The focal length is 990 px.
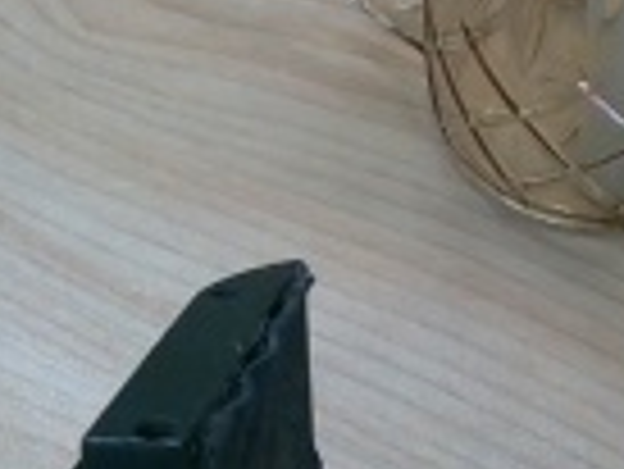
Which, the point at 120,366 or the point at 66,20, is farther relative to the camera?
the point at 66,20

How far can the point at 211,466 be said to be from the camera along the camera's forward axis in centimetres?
7.1

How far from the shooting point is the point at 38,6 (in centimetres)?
23.8

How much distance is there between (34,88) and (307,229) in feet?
0.23

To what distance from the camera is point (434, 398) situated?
168 mm

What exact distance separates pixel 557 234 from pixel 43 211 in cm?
9.9

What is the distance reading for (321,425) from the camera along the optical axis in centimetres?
16.8

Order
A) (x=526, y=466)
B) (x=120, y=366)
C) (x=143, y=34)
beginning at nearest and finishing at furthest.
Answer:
(x=526, y=466), (x=120, y=366), (x=143, y=34)

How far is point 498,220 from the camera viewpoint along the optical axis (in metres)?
0.19

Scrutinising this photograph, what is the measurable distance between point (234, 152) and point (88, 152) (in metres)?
0.03

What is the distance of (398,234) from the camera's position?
19.0 cm

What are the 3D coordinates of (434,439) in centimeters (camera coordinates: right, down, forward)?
(2.1, 3.4, 16.3)

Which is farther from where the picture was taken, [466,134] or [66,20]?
[66,20]

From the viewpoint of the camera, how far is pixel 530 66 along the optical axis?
0.16 metres

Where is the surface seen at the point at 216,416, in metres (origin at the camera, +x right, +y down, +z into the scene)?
(-0.007, 0.013, 0.075)

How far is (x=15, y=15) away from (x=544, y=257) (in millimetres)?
132

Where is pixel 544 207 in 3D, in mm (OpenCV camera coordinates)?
(44, -5, 185)

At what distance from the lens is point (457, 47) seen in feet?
0.57

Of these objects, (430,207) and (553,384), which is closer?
(553,384)

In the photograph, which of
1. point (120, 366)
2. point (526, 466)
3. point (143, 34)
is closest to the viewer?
point (526, 466)

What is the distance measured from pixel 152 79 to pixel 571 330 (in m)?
0.10

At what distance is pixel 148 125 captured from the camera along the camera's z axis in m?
0.21

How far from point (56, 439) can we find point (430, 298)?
6.7 cm
